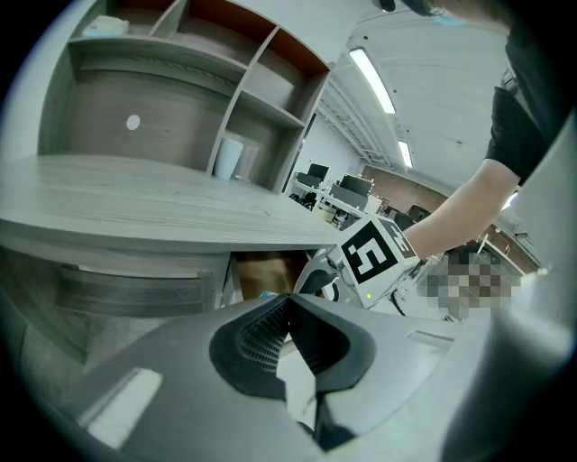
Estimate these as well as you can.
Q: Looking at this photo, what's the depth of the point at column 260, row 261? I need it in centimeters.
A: Looks like 30.5 cm.
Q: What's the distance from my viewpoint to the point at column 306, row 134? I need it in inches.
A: The depth is 124.6 in.
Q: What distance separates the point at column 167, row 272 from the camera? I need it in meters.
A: The camera is 0.147 m from the point at column 167, row 272.
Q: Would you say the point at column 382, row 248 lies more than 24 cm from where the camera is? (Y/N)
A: N
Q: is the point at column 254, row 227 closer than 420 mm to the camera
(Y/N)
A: Y
